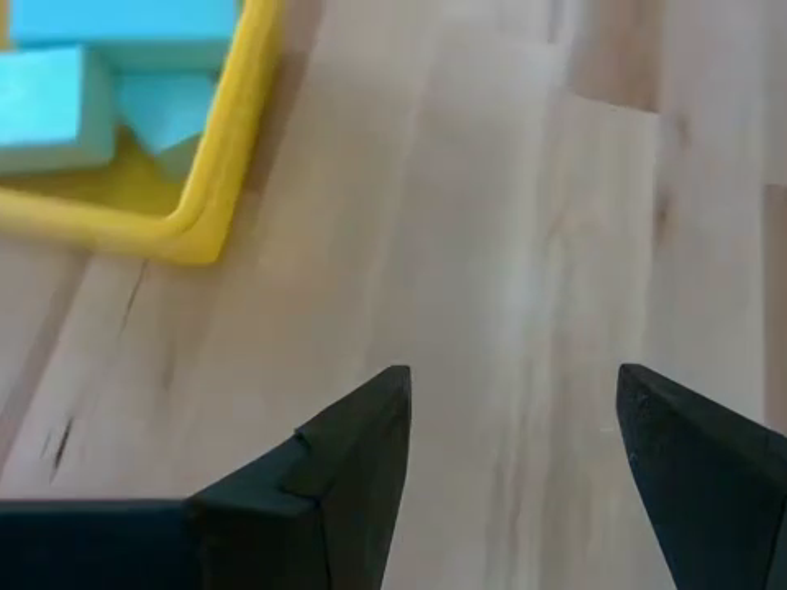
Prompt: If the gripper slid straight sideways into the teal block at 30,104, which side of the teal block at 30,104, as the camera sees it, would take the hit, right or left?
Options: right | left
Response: right

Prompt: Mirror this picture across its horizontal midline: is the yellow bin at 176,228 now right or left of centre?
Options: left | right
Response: left

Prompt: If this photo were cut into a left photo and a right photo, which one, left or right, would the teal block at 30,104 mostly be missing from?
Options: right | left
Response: right

